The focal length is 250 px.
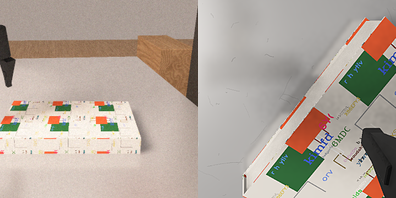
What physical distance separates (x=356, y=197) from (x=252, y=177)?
0.086 m

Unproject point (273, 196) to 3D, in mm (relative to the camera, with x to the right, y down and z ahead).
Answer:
(-18, 73, 183)

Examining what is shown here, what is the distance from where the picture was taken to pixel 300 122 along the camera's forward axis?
17.6cm

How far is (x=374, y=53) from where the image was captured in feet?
0.544

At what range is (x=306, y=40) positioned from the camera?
0.182 metres

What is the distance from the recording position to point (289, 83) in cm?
18.8

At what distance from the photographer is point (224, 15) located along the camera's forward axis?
0.540 feet

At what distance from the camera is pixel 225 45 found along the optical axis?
0.559ft

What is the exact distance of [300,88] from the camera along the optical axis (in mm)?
192

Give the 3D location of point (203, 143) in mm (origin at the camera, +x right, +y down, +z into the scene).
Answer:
(-73, 34, 188)

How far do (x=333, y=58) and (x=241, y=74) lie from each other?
2.78 inches

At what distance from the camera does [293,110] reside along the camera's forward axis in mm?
195

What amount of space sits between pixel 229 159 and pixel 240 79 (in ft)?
0.220

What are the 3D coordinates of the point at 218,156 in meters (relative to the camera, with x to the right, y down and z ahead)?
(-0.063, 0.045, 0.194)

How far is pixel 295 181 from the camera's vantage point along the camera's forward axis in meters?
0.183
